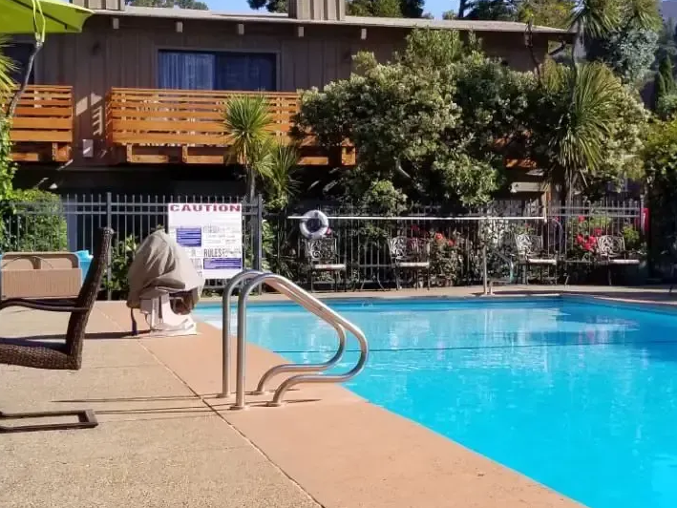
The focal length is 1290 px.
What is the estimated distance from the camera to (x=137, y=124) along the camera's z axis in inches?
901

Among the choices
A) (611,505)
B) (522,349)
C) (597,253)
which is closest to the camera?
(611,505)

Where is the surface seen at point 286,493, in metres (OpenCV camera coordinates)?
(-0.19, 0.87, 4.73)

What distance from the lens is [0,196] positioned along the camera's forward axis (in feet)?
52.7

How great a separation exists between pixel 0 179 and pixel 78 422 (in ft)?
33.5

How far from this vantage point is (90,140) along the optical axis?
78.9 ft

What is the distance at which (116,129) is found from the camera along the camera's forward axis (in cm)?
2295

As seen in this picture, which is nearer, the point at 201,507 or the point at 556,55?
the point at 201,507

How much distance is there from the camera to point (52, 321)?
12511 millimetres

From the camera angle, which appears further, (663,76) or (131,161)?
(663,76)

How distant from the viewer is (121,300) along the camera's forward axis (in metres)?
16.7

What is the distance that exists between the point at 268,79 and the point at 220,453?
65.5ft

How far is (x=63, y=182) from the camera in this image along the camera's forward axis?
24.3 metres

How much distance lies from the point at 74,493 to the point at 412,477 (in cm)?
126

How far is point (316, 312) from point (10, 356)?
1663 millimetres

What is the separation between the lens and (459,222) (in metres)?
19.5

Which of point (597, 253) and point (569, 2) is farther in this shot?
point (569, 2)

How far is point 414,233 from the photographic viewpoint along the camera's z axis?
1931 centimetres

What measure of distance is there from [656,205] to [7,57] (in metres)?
11.1

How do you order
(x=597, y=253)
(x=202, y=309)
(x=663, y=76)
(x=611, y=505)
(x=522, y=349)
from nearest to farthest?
(x=611, y=505) < (x=522, y=349) < (x=202, y=309) < (x=597, y=253) < (x=663, y=76)

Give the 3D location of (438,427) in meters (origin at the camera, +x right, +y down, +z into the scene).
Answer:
(0.65, 1.12, 8.29)

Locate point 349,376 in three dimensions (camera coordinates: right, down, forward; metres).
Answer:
(0.06, 0.66, 6.94)

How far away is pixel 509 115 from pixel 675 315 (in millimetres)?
6849
